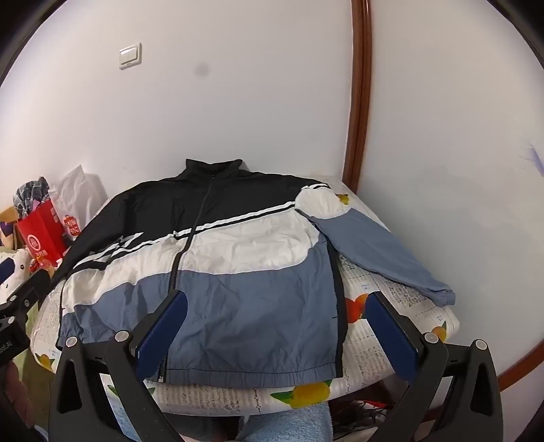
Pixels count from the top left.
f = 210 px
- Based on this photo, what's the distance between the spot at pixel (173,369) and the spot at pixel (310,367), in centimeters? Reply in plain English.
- Straight-line distance, the spot at pixel (173,369) to the spot at pixel (310,367): 17.8 cm.
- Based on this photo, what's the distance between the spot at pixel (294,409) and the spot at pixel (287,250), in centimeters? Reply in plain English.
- Straight-line distance, the spot at pixel (294,409) to the spot at pixel (287,250): 28.7 cm.
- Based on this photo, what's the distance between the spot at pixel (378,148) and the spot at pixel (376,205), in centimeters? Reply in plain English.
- Straight-line distance, the spot at pixel (378,148) to the spot at pixel (376,205): 19.7 cm.
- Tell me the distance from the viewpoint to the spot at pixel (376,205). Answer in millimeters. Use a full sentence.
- Along the camera's viewing axis, the spot at pixel (376,205) is 670 mm out.
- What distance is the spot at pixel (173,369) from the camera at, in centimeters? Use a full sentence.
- The camera sees the spot at pixel (173,369) at a depth of 20.7 cm.
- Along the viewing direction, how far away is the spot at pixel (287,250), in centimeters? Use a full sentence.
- The depth of the spot at pixel (287,250) is 41.0 cm.
